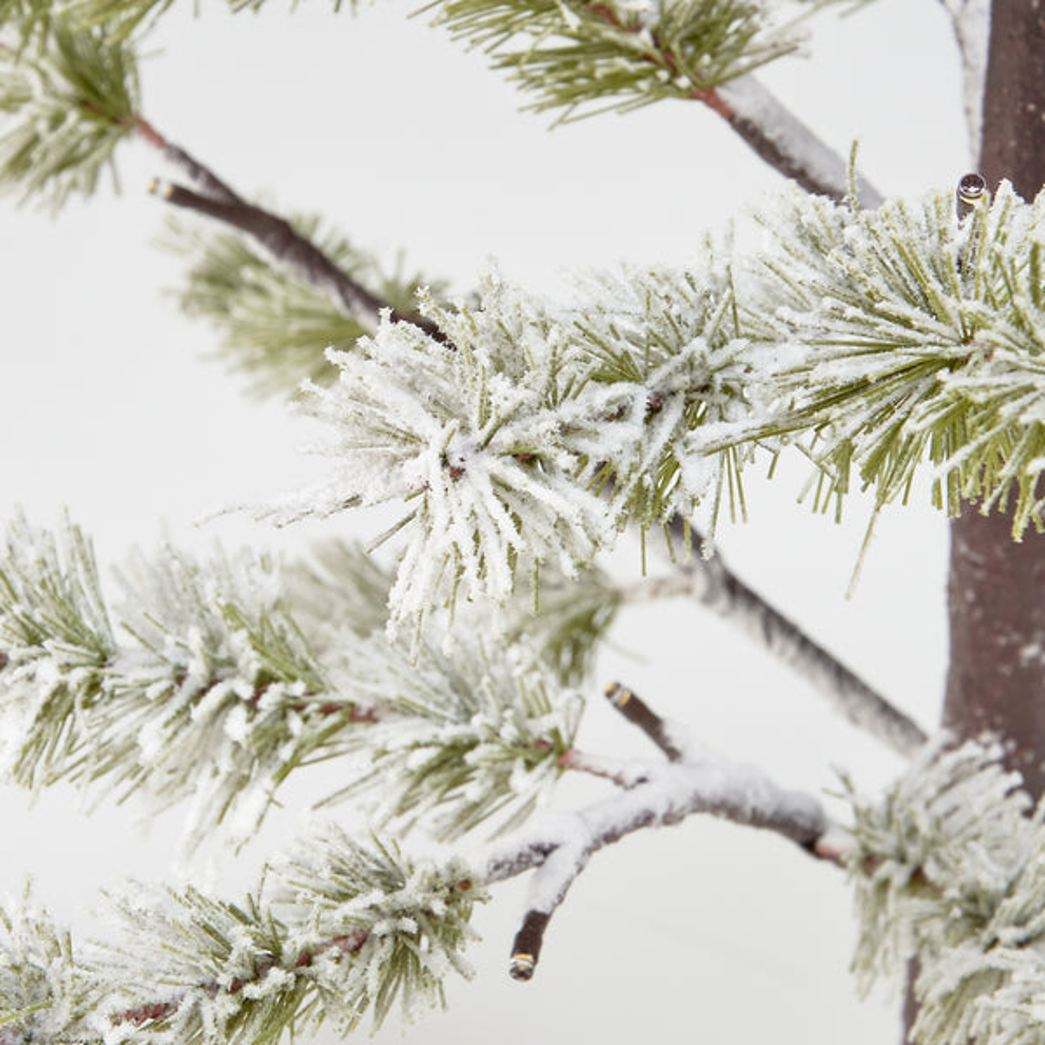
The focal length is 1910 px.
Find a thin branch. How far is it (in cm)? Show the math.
Pixel: (652, 812)
Opposite edges: (488, 882), (809, 795)
Apparent size = √((809 - 488)² + (882 - 795)²) = 333 px
True size ≈ 8.7 cm
Distance = focal length · true size / apparent size = 1910 · 8.7 / 333 = 49.9 cm
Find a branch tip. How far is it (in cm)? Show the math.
Pixel: (643, 718)
Opposite edges: (608, 685), (681, 760)
Apparent size = √((681 - 608)² + (760 - 685)²) = 105 px
True size ≈ 2.9 cm
Distance = focal length · true size / apparent size = 1910 · 2.9 / 105 = 52.8 cm
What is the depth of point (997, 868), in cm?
51.4
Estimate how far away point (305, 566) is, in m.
0.730
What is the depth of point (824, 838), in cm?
57.5
